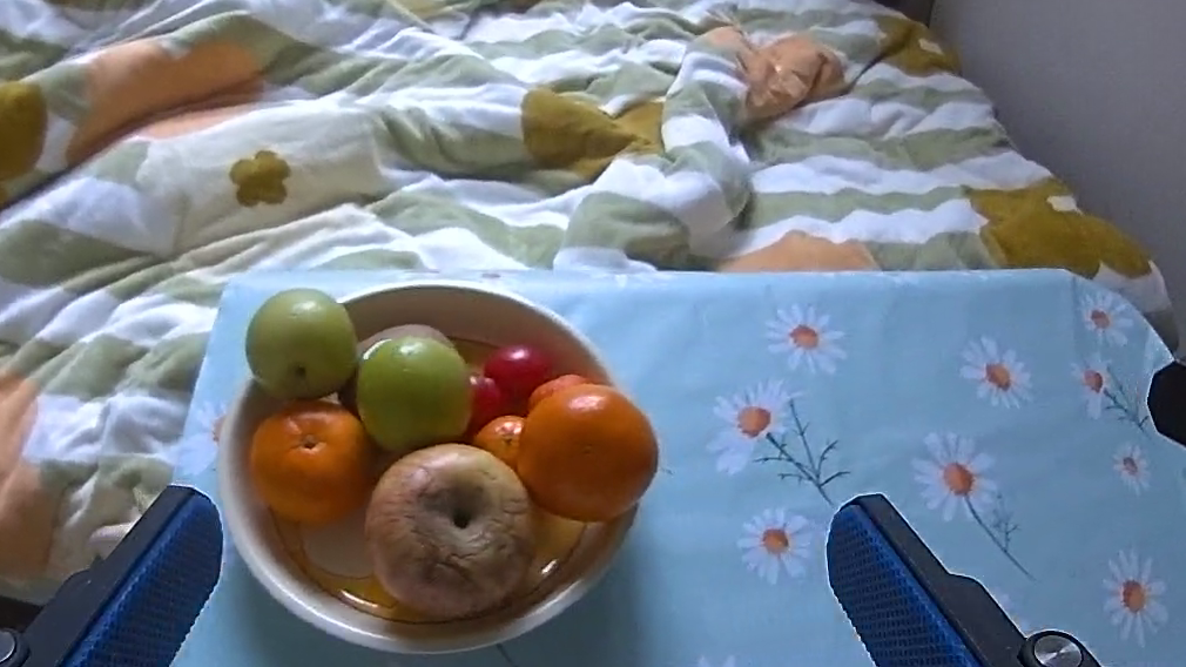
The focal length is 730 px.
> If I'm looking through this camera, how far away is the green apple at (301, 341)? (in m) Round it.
0.32 metres.
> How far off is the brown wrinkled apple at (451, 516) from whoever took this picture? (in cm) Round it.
28 centimetres.
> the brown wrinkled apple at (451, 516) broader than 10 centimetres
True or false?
False.
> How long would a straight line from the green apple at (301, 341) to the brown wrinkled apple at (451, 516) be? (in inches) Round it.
4 inches.
